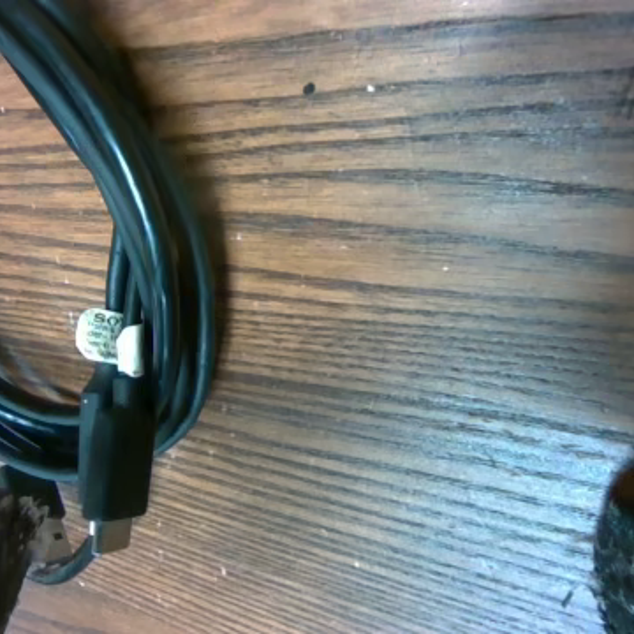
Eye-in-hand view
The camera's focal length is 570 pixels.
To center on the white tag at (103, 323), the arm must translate left.
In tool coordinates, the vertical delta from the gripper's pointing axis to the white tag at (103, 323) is 19 mm up.
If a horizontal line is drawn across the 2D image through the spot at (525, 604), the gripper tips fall above it.
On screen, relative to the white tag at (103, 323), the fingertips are lower.
